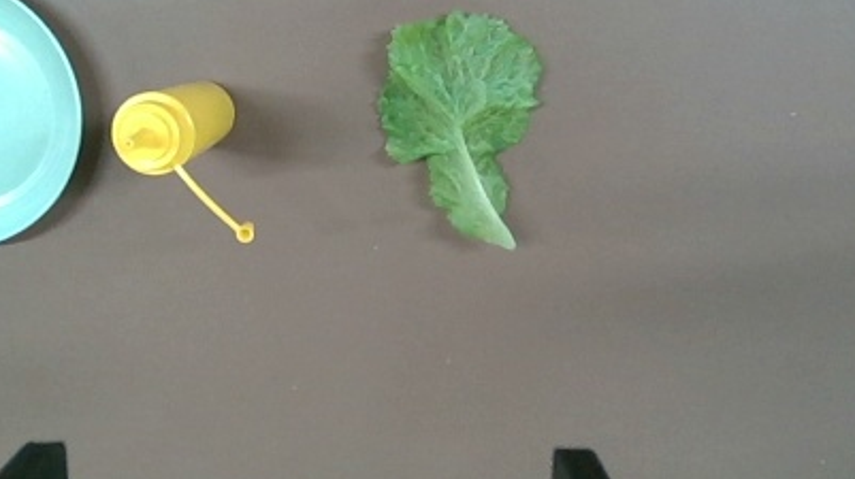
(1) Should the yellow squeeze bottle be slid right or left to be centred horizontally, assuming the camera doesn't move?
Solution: Right
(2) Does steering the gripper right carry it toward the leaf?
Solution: Yes
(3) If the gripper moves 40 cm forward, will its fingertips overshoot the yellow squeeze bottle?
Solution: Yes
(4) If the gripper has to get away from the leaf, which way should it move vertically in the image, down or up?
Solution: Down
